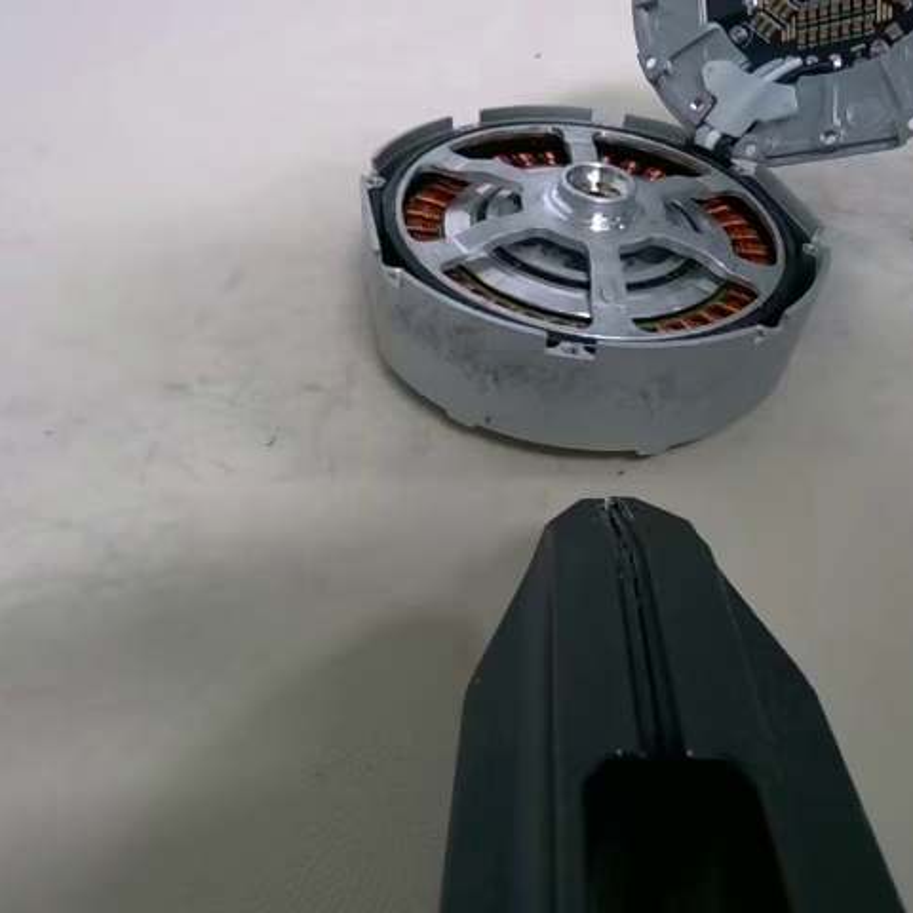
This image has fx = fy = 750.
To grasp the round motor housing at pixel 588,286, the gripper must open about 7.9 cm.
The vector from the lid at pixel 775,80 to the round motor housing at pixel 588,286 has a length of 7.1 cm.
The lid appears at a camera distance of 15.9 cm.
